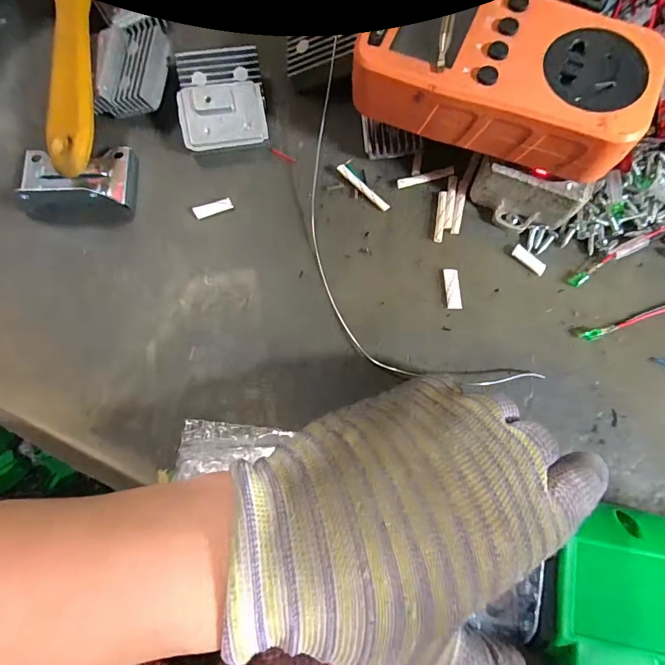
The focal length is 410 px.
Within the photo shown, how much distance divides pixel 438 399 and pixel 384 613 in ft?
0.254

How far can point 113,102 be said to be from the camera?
0.740ft

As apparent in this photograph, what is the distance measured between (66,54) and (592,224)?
30.0 cm

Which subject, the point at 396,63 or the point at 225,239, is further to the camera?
the point at 225,239

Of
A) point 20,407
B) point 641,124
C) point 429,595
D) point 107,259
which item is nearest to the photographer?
point 429,595

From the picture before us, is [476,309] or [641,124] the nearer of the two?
[641,124]

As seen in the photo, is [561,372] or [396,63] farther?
[561,372]

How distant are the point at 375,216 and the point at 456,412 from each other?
12.3cm

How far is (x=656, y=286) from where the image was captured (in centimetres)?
22.3

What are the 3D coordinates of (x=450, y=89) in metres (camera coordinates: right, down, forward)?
(0.050, -0.103, 0.173)

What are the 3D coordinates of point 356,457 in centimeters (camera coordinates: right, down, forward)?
(0.9, 4.6, 15.0)

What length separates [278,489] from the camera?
0.481ft

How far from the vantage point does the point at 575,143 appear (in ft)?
0.570

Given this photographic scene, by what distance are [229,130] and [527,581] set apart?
252 mm

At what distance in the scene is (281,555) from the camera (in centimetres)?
13.2

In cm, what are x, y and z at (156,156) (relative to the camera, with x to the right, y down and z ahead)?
(-10.1, -10.1, 23.5)

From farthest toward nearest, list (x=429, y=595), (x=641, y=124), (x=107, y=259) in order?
(x=107, y=259)
(x=641, y=124)
(x=429, y=595)

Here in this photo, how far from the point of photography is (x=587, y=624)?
14.3 centimetres

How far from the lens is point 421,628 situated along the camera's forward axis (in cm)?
12.6

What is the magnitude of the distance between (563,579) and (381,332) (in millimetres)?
127

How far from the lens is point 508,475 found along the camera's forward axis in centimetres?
13.9

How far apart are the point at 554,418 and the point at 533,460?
74 mm

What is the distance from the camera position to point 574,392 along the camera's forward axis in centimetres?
21.0
